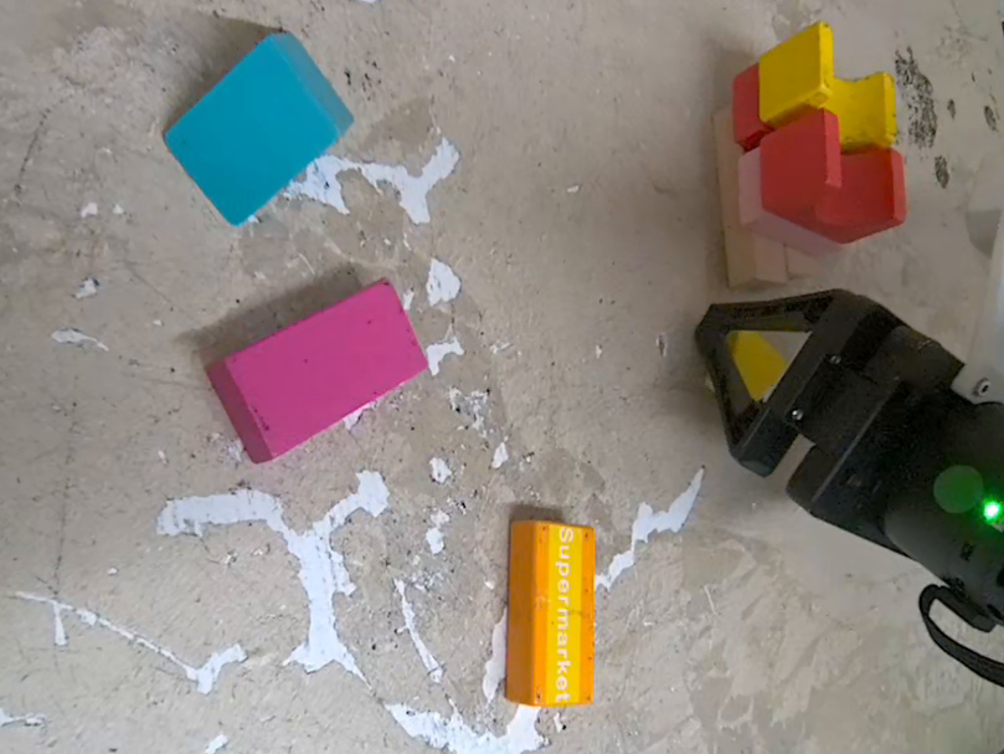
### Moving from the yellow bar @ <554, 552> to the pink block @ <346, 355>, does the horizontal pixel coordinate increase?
no

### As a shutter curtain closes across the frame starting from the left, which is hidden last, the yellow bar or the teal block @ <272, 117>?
the yellow bar

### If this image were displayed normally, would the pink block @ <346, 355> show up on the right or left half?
left

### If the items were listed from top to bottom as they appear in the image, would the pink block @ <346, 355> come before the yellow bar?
yes

